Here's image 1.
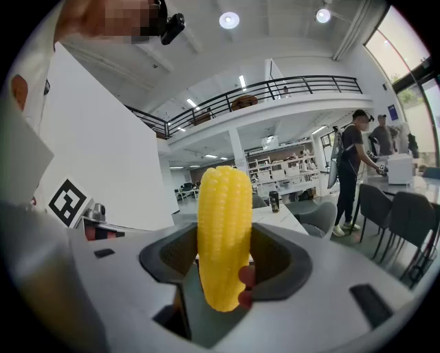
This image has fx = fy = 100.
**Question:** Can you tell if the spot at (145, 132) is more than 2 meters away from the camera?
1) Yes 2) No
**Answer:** 2)

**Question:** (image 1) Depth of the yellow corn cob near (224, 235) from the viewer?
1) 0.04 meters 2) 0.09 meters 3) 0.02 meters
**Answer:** 2)

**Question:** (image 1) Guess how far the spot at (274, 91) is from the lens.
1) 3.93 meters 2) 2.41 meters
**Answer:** 2)

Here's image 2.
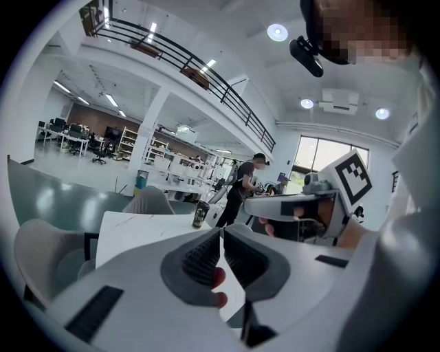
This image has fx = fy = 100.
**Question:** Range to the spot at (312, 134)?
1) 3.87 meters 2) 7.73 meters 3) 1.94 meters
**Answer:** 1)

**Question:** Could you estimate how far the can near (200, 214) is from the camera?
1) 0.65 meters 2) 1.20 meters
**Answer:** 1)

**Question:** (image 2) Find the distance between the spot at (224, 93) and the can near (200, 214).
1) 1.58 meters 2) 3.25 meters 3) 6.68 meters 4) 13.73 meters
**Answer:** 2)

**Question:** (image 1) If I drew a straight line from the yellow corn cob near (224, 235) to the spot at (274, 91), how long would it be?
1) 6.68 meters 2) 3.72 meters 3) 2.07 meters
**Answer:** 2)

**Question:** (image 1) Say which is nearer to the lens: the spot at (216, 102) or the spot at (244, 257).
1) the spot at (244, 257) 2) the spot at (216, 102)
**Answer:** 1)

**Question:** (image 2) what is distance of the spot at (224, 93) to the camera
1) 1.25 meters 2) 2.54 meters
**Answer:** 2)

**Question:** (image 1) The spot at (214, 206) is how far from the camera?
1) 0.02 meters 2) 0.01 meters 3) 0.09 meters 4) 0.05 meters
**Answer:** 3)

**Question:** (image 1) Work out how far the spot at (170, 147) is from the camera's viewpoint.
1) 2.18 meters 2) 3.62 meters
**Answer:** 2)

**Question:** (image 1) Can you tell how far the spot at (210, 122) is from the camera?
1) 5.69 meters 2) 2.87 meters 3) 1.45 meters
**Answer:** 2)

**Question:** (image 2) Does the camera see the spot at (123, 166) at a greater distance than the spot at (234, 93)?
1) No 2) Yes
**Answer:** 2)

